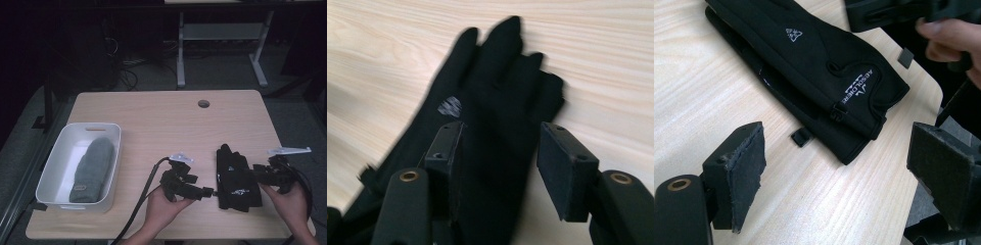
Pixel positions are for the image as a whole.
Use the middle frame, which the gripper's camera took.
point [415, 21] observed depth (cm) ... 24.9
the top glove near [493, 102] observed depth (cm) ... 16.4
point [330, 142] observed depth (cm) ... 19.7
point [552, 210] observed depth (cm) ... 14.0
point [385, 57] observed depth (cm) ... 23.2
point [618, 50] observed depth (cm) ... 18.2
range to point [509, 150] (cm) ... 14.8
